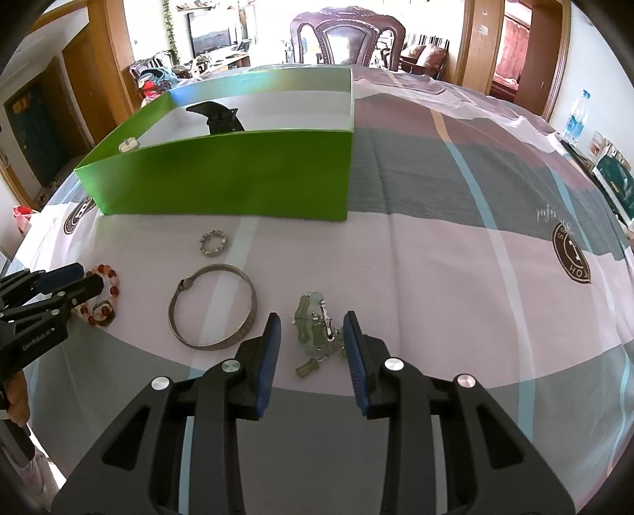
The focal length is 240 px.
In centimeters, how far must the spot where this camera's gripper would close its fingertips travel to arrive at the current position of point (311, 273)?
4.0

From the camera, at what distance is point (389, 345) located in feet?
0.42

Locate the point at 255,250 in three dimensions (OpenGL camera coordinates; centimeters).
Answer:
(-4.1, 0.5, -17.0)

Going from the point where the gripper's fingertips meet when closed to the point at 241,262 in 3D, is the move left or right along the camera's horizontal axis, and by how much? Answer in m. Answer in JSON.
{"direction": "left", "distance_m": 0.051}

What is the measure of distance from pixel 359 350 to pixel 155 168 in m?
0.18

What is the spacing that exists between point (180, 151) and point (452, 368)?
0.729 ft

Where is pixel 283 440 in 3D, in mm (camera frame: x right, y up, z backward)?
(-15, -95, -100)

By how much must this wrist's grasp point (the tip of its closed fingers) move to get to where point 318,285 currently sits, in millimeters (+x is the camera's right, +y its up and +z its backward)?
(2, 19, -24)

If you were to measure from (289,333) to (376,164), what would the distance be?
0.600 ft

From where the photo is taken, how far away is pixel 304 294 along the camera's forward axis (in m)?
0.15

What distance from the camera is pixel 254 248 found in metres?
0.17

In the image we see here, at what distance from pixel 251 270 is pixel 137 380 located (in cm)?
11.3

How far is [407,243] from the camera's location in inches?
6.69

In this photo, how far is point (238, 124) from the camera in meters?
0.16

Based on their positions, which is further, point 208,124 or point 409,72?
point 409,72

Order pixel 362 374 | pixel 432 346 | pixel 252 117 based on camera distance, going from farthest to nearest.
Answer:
1. pixel 252 117
2. pixel 432 346
3. pixel 362 374

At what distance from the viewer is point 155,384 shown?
0.199ft

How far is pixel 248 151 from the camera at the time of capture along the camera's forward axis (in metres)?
0.14

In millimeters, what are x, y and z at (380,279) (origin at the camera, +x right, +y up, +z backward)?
(43, -14, -154)

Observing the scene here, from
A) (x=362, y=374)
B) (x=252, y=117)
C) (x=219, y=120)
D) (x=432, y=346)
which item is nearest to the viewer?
(x=362, y=374)

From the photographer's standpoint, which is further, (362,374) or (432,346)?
(432,346)

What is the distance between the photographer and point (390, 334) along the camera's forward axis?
132 mm

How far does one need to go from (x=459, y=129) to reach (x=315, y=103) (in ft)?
0.71

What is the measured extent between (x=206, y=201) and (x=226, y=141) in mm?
63

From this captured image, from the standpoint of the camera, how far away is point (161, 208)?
7.52 inches

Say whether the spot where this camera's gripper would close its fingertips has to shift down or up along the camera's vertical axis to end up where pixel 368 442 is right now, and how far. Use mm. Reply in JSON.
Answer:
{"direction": "down", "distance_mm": 59}

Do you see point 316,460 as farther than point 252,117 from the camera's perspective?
No
